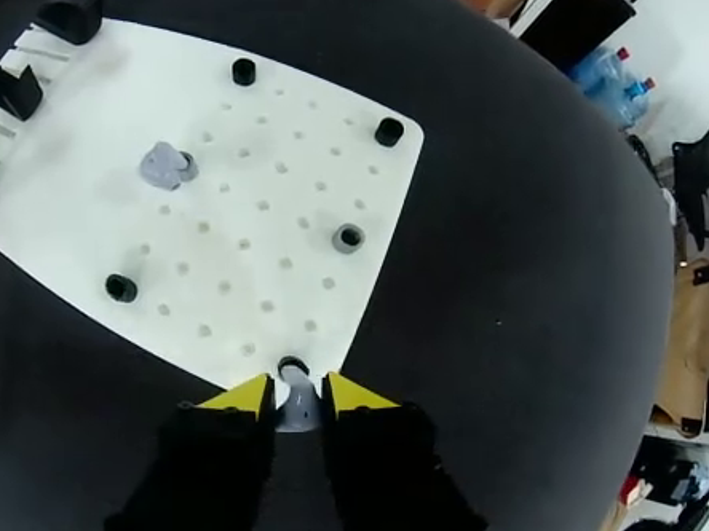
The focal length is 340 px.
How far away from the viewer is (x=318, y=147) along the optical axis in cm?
15.4

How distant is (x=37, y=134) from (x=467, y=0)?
1.548 m

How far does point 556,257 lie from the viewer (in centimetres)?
19.5

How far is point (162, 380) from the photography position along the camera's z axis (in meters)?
0.124

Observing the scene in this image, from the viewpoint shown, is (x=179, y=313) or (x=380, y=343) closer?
(x=179, y=313)

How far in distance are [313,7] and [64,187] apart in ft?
0.618

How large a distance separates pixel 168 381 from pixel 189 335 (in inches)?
0.99

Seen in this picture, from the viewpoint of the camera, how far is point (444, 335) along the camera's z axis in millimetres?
164

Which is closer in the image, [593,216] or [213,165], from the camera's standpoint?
[213,165]

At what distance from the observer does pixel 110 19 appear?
130mm

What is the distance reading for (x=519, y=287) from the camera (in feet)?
0.596

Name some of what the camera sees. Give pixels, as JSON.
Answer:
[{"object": "small grey earbud", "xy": [294, 404]}, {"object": "black peg", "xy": [293, 367]}]

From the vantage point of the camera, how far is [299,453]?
0.449 ft

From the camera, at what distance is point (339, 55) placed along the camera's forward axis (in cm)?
17.3

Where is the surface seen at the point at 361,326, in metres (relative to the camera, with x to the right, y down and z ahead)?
(0.004, 0.028, 0.152)

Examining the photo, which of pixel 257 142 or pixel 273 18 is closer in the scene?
pixel 257 142

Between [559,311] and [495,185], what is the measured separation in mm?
92

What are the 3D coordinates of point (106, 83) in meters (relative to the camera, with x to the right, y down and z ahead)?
(-0.132, -0.101, 0.127)
